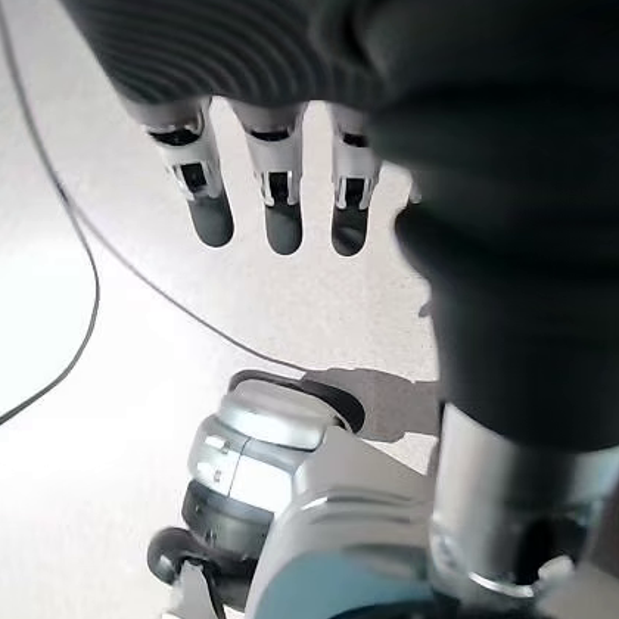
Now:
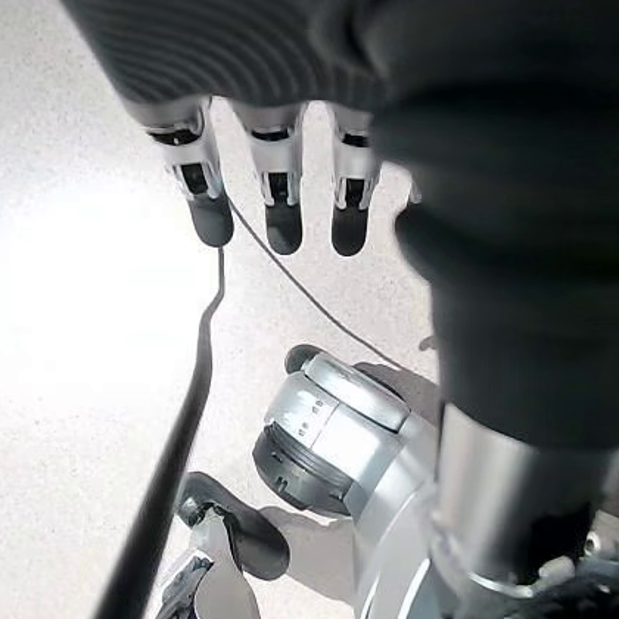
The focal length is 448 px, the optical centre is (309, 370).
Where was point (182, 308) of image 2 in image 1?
[111, 367]
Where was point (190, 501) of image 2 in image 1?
[164, 560]
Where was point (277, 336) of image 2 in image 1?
[216, 370]
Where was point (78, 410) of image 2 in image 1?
[31, 496]
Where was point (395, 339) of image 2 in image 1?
[334, 344]
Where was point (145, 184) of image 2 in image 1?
[43, 252]
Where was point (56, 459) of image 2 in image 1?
[20, 551]
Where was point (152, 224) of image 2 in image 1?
[60, 290]
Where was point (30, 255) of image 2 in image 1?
out of view
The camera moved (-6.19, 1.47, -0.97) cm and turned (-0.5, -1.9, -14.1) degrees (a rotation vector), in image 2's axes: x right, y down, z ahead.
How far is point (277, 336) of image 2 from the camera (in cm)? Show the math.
In image 1: (216, 370)
Lens distortion: small
With the camera's turn undone = (216, 370) rotated by (0.5, 1.9, 14.1) degrees = (234, 345)
Disparity in x = 234 - 277 = -43 px
Pixels from centre = 234 - 309 = -75 px
Depth = (focal length · move right - pixels from centre · move ahead) / disparity = (448 · (-6.19) - (-75) · (-0.97)) / (-43) = (-2773.12 - 72.75) / (-43) = -2845.87 / (-43) = 66.2 cm
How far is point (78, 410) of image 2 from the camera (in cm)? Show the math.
In image 1: (31, 496)
Lens distortion: small
With the camera's turn undone = (31, 496) rotated by (0.5, 1.9, 14.1) degrees = (30, 421)
Disparity in x = 30 - 78 = -48 px
Pixels from centre = 30 - 309 = -279 px
Depth = (focal length · move right - pixels from centre · move ahead) / disparity = (448 · (-6.19) - (-279) · (-0.97)) / (-48) = (-2773.12 - 270.63) / (-48) = -3043.75 / (-48) = 63.4 cm
